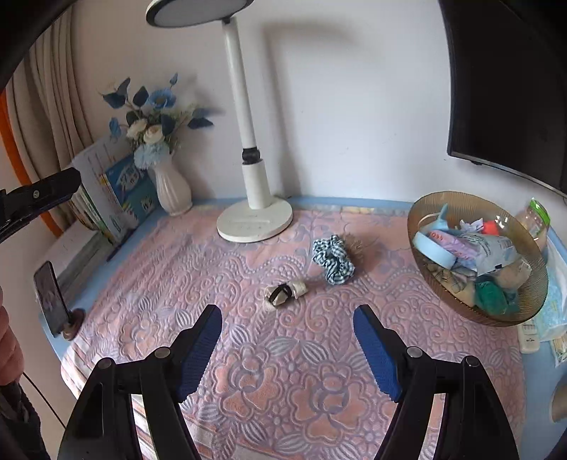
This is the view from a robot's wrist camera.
Q: The pink patterned cloth at pixel 288,387 is staying where it is; to get the lamp there, must it go farther from the camera or closer to it?
A. closer
B. farther
A: A
Q: Seen from the wrist camera, is moving the lamp toward the bowl at pixel 465,206 a move to the right or to the left?
A. left
B. right
A: B
Q: i want the blue checked scrunchie at pixel 329,253 where the lamp at pixel 258,218 is. how far left/right, up/down and forward/back in camera terms?
A. left by 4.6 inches, up by 2.7 inches, forward by 4.4 inches
B. left by 4.6 inches, down by 2.7 inches, forward by 4.4 inches
C. right by 4.6 inches, down by 2.7 inches, forward by 4.4 inches
D. right by 4.6 inches, up by 2.7 inches, forward by 4.4 inches
A: A
Q: Relative to the lamp, is the pink patterned cloth at pixel 288,387 up or down in the image?
A. down
B. up
A: A
